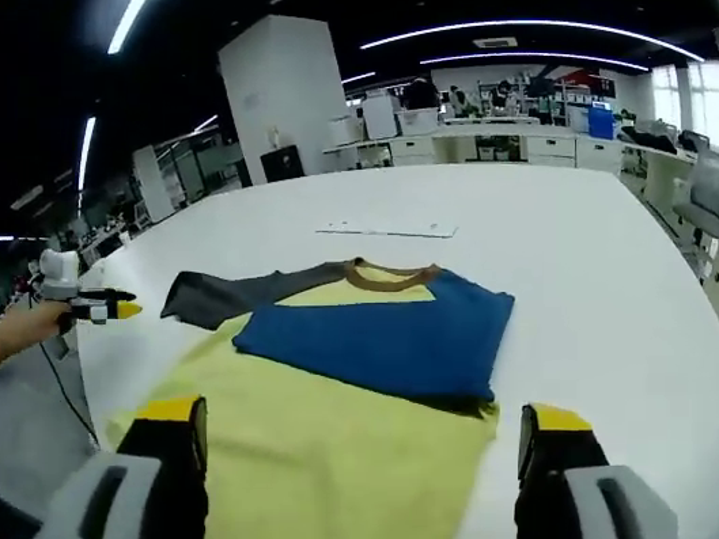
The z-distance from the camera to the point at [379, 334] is 296 millimeters.
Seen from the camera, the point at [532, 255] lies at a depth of 365 millimeters.
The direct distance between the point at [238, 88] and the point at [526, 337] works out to 3583 millimeters.
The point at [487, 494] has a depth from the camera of 134 millimeters.
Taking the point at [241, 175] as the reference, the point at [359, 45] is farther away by 593 millimeters.
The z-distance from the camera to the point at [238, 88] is 2632 millimeters.
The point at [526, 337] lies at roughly 247 millimeters from the camera.
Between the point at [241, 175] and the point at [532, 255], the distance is 3758 millimeters.
